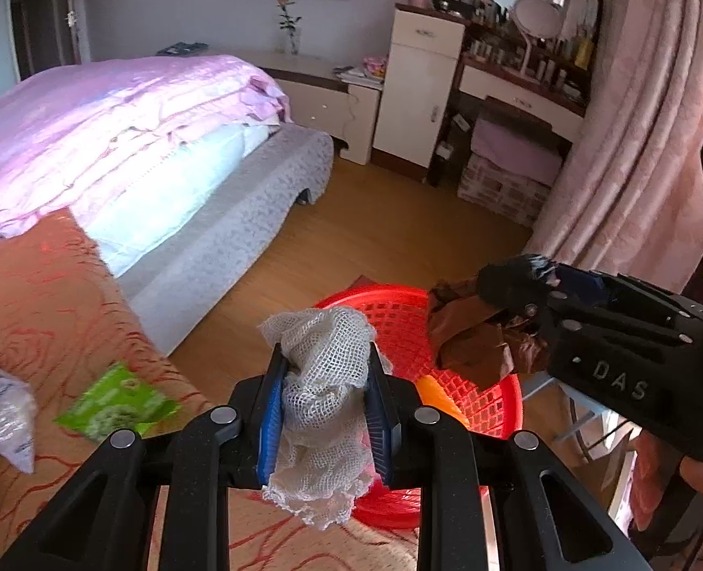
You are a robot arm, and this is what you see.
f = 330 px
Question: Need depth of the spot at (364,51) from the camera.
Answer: 142.7 cm.

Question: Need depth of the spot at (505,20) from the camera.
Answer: 98.1 cm.

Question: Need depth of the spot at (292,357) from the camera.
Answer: 10.5 cm.

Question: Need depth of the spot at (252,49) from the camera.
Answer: 165.9 cm.

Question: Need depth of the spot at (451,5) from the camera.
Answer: 95.9 cm.

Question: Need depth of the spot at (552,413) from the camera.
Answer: 82.6 cm.

